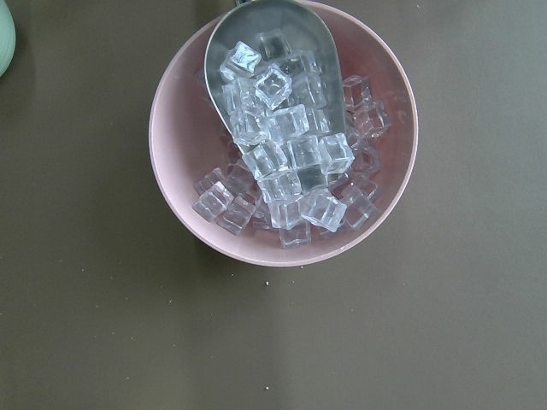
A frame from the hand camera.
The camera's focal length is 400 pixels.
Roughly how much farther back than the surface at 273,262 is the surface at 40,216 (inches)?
4.9 inches

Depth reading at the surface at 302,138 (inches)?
11.4 inches

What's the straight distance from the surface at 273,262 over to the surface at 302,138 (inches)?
3.6 inches

